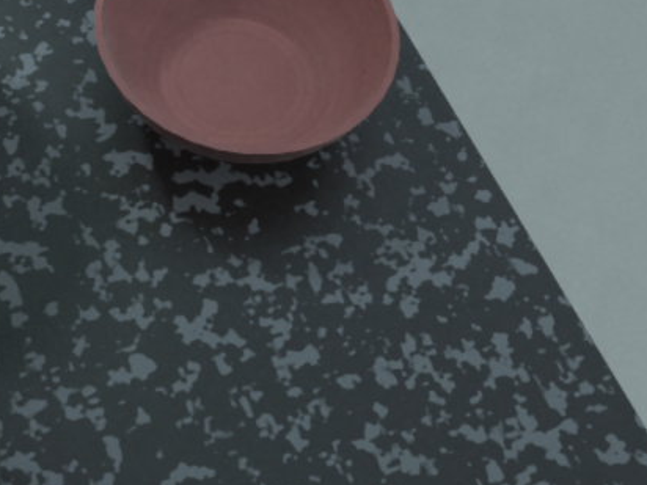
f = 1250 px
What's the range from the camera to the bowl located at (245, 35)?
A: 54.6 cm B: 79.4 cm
A: 54.6 cm
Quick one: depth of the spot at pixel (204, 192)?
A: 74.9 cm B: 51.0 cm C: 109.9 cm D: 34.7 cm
B: 51.0 cm
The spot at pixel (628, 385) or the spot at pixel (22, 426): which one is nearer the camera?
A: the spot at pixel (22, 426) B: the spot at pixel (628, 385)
A: the spot at pixel (22, 426)
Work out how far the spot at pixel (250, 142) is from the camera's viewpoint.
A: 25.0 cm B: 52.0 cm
B: 52.0 cm
